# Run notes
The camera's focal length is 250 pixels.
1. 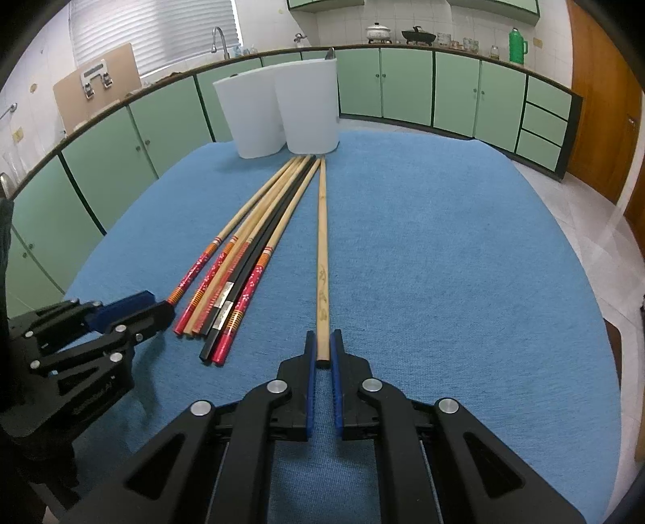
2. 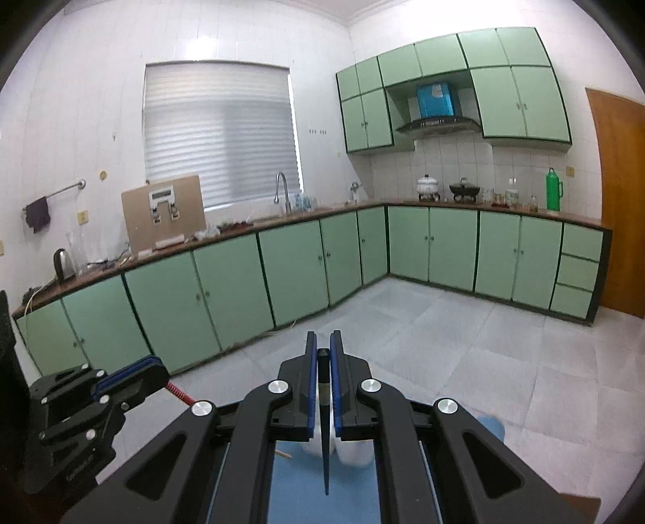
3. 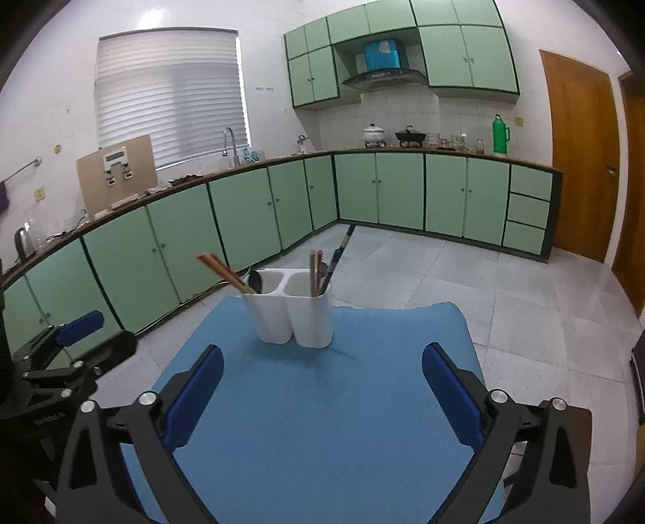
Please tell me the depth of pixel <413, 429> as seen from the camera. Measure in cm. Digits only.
27
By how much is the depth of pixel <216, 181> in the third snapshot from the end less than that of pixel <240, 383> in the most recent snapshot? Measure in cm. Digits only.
10
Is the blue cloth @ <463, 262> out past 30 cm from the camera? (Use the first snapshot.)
nope
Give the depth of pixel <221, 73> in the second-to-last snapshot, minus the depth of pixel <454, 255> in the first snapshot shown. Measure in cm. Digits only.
136
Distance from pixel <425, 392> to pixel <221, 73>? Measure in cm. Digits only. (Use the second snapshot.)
280
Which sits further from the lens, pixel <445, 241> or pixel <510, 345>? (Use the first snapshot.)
pixel <445, 241>
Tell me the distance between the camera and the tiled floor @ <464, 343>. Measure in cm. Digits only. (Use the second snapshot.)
136
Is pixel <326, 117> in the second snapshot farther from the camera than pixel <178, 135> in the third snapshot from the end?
yep
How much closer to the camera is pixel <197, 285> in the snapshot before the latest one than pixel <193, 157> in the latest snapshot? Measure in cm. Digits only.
41
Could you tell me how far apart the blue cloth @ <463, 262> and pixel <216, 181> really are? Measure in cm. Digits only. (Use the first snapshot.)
28
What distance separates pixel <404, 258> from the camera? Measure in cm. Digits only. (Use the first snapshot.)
16
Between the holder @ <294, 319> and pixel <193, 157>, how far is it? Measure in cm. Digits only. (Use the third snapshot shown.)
201
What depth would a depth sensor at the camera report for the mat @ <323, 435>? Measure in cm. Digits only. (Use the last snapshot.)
28
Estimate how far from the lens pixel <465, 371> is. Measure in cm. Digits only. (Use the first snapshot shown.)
10
